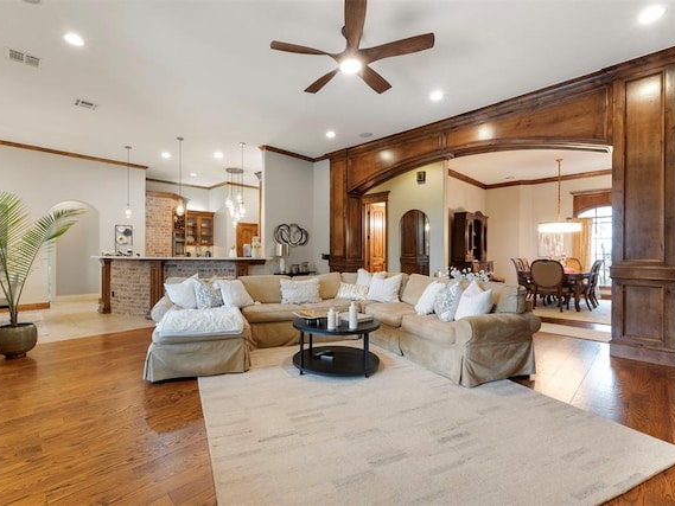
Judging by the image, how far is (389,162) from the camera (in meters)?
6.19

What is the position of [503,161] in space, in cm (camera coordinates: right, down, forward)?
(365, -202, 754)

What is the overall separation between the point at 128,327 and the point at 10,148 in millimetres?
4593

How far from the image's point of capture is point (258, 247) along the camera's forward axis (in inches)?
267

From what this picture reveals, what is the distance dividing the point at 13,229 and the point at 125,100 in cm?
216

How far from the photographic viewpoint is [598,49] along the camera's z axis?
3.47m

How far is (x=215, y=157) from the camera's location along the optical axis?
7366mm

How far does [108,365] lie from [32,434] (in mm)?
1366

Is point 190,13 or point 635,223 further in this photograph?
point 635,223

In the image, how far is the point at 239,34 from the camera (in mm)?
3131

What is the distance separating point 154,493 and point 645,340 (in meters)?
4.71

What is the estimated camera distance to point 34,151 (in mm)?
6559

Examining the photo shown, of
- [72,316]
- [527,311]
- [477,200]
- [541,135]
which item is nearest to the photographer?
[527,311]

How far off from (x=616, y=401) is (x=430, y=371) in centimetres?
145

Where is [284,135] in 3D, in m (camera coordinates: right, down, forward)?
(-0.95, -2.08, 5.92)

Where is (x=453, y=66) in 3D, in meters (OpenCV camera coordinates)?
(1.27, -2.04, 3.73)

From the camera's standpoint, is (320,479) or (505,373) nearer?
(320,479)

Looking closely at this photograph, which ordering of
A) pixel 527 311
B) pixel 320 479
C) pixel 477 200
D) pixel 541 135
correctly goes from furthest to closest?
pixel 477 200
pixel 541 135
pixel 527 311
pixel 320 479

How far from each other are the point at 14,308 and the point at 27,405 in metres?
1.75

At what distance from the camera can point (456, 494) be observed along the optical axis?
167cm

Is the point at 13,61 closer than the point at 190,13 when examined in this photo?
No

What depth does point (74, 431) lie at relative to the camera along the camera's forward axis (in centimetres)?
217

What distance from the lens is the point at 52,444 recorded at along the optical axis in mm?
2010
